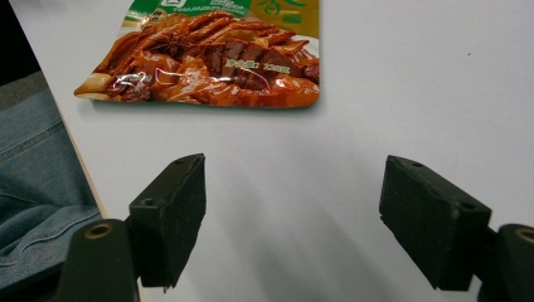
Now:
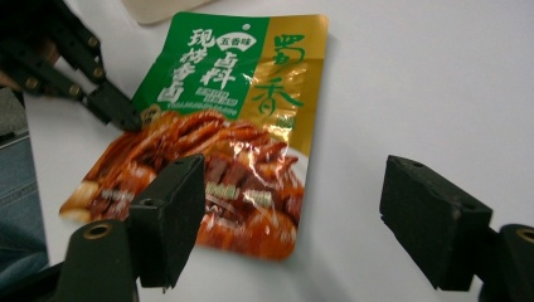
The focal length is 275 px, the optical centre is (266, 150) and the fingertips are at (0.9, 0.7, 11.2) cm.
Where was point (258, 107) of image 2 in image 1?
[264, 9]
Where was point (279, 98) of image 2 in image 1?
[282, 2]
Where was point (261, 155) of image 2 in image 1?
[273, 40]
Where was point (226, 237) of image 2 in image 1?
[252, 97]
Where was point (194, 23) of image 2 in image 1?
out of view
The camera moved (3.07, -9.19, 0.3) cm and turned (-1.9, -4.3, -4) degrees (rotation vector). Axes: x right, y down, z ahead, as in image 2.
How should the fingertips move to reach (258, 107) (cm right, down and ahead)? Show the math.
Match in image 1: (264, 9)
Lens distortion: small
Without the rotation = (264, 9) rotated by (1.9, 4.3, 4) degrees = (295, -2)
Disparity in y = -2 - 107 = -109 px
Pixels from centre = -2 - 150 = -152 px
Depth = (focal length × move down - pixels from centre × move ahead) / disparity = (275 × (-9.19) - (-152) × 0.3) / (-109) = (-2527.25 - (-45.6)) / (-109) = -2481.65 / (-109) = 22.8 cm
Right of the camera = (x - centre x) × depth / focal length = (258 - 266) × 22.8 / 275 = -0.7 cm
Down from the camera = (y - centre y) × depth / focal length = (107 - 150) × 22.8 / 275 = -3.6 cm
Offset = (right, down, depth) - fingertips = (-0.7, -3.6, 22.8) - (0.9, 0.7, 11.2) = (-1.6, -4.3, 11.6) cm
If I closed now, would that point be between the fingertips? no
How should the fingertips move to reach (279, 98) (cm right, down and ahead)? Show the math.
Match in image 1: (282, 2)
Lens distortion: small
Without the rotation = (282, 2) rotated by (1.9, 4.3, 4) degrees = (314, -9)
Disparity in y = -9 - 98 = -107 px
Pixels from centre = -9 - 150 = -159 px
Depth = (focal length × move down - pixels from centre × move ahead) / disparity = (275 × (-9.19) - (-159) × 0.3) / (-107) = (-2527.25 - (-47.7)) / (-107) = -2479.55 / (-107) = 23.2 cm
Right of the camera = (x - centre x) × depth / focal length = (279 - 266) × 23.2 / 275 = 1.1 cm
Down from the camera = (y - centre y) × depth / focal length = (98 - 150) × 23.2 / 275 = -4.4 cm
Offset = (right, down, depth) - fingertips = (1.1, -4.4, 23.2) - (0.9, 0.7, 11.2) = (0.2, -5.1, 12.0) cm
If I closed now, would that point be between the fingertips? no
